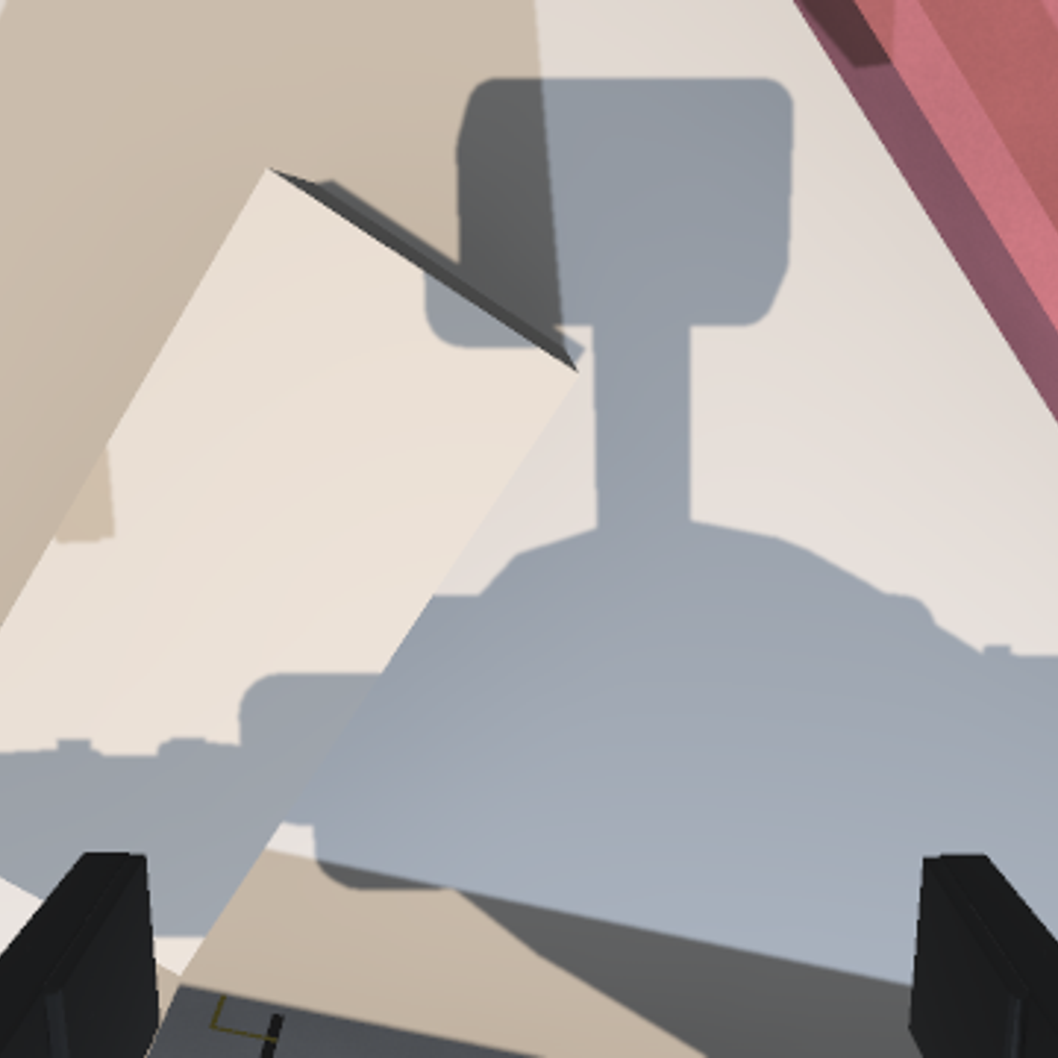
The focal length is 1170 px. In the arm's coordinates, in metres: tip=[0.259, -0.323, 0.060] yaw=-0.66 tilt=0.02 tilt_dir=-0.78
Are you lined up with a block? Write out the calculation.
Block: at (239, 562)
Going straight down, the gripper lands at: (523, 719)
Error right in the image ≈ -0.038 m
Error up in the image ≈ 0.039 m
Image right, in the arm's axes = (cos(yaw), sin(yaw)) = (cos(-0.66), sin(-0.66)) = (0.790, -0.613)
Image up, in the arm's axes = (-sin(yaw), cos(yaw)) = (0.613, 0.790)
Move = error right * image right + error up * image up = -0.038 * (0.790, -0.613) + 0.039 * (0.613, 0.790) = (-0.006, 0.054) m
Goal = tip + move = (0.259, -0.323) + (-0.006, 0.054) = (0.253, -0.269) m
Length of the move = sqrt((-0.006)^2 + 0.054^2) = 0.054 m
Lined up (within 0.02 m)? 0.054 >= 0.02, so no
